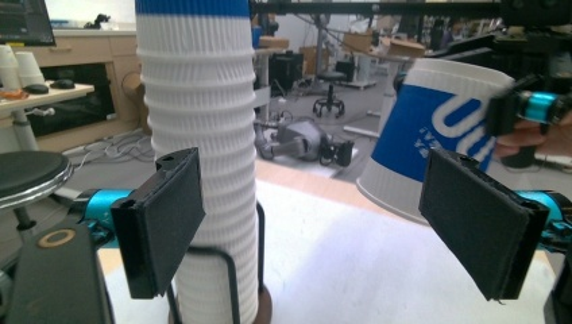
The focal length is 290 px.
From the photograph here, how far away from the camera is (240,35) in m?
0.181

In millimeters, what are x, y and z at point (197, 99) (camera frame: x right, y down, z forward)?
(-54, -38, 178)

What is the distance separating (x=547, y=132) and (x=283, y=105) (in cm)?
329.1

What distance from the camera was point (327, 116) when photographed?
3.199m

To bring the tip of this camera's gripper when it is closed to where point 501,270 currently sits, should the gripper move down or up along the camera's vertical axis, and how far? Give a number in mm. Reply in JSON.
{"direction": "down", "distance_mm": 18}

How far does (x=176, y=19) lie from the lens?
0.526ft

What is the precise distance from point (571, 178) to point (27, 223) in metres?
3.096

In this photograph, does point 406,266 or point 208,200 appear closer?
point 208,200

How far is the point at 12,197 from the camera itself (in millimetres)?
757

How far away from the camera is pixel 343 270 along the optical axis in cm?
37.9

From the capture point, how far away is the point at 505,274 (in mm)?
67

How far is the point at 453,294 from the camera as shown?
350mm

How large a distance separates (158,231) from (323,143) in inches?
76.64

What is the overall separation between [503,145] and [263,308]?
275 mm

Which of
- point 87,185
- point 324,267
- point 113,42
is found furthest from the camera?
point 113,42

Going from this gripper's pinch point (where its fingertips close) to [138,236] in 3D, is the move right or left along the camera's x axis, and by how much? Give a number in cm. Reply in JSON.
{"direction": "left", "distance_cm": 4.4}

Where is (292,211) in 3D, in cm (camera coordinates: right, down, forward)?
(1.0, 8.4, 49.7)

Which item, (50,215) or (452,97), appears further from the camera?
(50,215)

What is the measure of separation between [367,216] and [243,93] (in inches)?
14.36

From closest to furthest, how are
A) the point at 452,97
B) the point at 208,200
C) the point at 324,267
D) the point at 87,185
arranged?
the point at 452,97, the point at 208,200, the point at 324,267, the point at 87,185

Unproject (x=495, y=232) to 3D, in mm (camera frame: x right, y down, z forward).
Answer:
(50, 17, 69)

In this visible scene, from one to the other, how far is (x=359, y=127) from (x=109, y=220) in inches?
115.81

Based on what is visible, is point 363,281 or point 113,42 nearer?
point 363,281

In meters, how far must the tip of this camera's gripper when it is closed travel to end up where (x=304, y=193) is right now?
0.440

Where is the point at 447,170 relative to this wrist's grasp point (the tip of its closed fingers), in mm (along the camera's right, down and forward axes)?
(40, -5, -24)

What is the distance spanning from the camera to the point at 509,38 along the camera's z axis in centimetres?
21.3

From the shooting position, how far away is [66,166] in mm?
898
